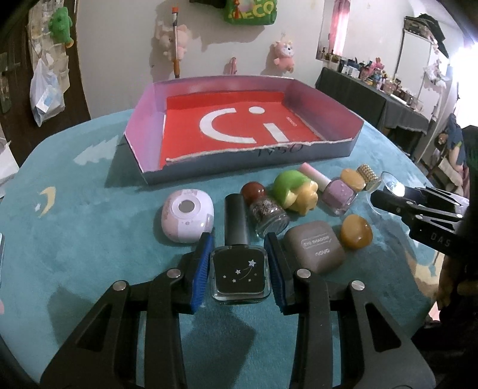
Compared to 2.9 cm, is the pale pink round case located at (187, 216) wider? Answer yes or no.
yes
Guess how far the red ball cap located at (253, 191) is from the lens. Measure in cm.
approx. 16.9 cm
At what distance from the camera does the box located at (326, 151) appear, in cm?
approx. 23.3 cm
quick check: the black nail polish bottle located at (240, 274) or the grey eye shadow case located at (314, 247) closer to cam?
the black nail polish bottle
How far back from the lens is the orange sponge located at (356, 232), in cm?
approx. 14.8 cm
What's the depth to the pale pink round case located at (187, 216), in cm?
approx. 14.4 cm
